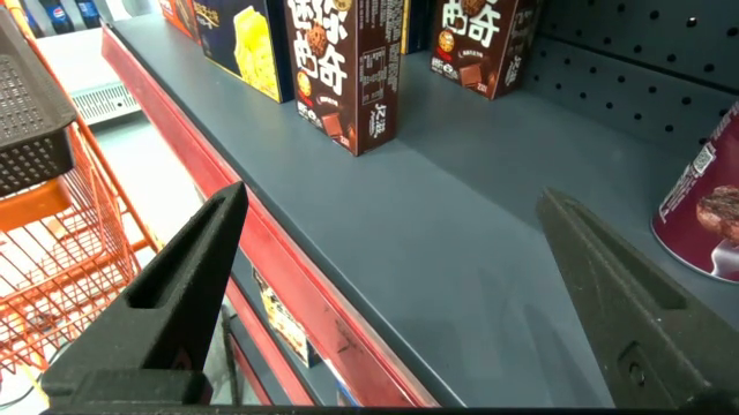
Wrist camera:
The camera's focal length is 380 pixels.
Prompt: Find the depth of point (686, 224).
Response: approximately 23.9 centimeters

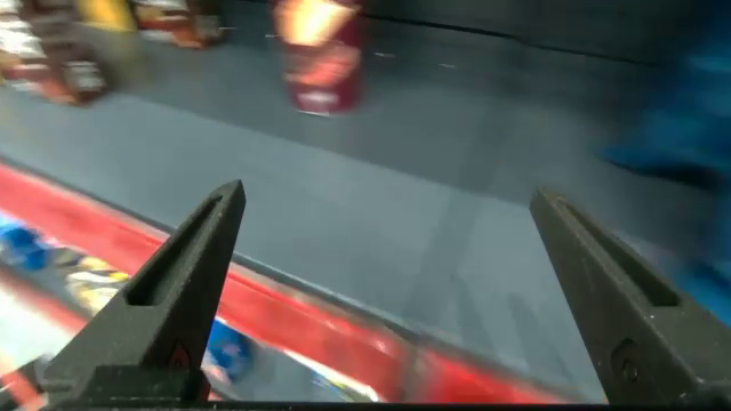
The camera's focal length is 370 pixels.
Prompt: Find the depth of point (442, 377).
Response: approximately 22.3 centimeters

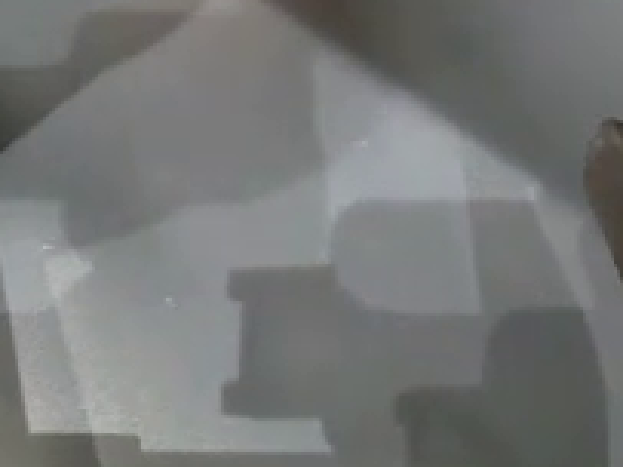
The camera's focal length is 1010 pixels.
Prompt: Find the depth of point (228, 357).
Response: approximately 18.0 centimeters

